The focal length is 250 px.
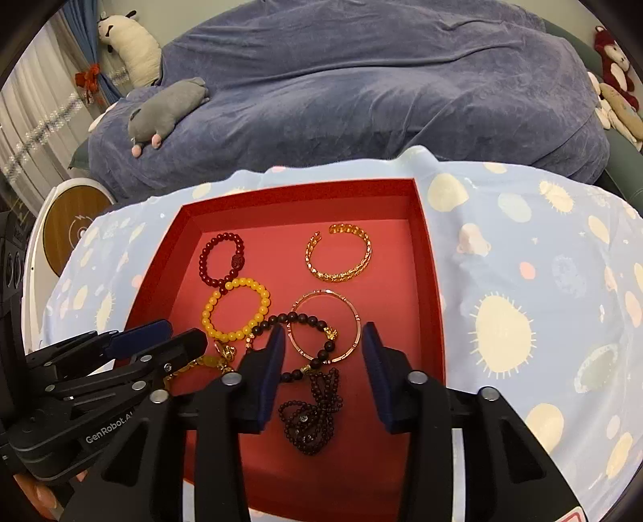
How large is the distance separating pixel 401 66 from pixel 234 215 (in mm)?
948

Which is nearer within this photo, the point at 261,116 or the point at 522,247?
the point at 522,247

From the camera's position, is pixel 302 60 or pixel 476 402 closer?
pixel 476 402

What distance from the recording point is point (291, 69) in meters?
0.79

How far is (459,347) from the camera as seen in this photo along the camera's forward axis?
0.491ft

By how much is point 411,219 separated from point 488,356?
131mm

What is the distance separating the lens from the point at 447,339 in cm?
15.9

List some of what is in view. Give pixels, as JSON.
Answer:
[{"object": "dark bead bracelet", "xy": [306, 321]}, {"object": "thin bangle", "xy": [350, 317]}]

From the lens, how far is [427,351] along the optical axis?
143 millimetres

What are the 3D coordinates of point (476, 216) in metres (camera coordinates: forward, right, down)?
(0.198, 0.144, -0.051)

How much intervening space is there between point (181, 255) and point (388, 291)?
21.4cm

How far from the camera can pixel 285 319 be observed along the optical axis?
19.0 centimetres

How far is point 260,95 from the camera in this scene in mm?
739

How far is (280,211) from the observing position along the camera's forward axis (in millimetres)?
236

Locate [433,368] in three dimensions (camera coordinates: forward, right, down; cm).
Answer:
(12.6, 6.4, 5.7)

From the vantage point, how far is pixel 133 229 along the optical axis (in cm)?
33.2

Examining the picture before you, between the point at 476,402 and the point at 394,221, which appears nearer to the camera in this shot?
the point at 476,402

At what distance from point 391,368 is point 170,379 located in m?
0.20
